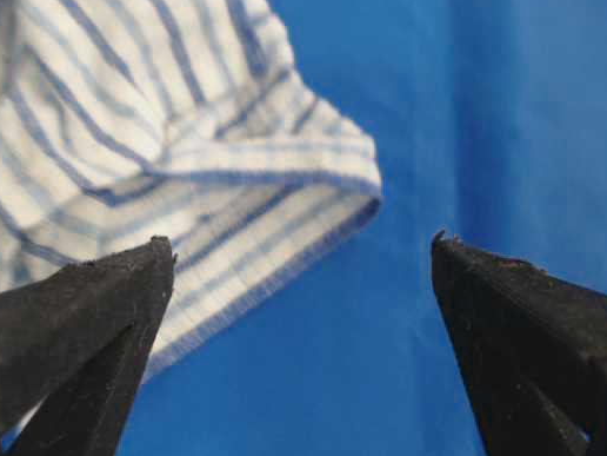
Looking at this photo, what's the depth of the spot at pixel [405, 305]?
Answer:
Approx. 29.8 cm
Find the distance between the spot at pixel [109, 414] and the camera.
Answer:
Approx. 13.2 cm
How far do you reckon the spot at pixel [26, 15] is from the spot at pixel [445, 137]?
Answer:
Approx. 17.3 cm
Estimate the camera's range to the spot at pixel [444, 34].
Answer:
Approx. 32.8 cm
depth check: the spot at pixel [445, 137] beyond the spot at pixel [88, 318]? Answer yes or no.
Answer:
Yes
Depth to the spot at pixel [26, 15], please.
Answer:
Approx. 28.0 cm
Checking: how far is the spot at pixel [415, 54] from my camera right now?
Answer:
Approx. 32.5 cm
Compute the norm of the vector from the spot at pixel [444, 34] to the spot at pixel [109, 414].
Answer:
Approx. 24.8 cm
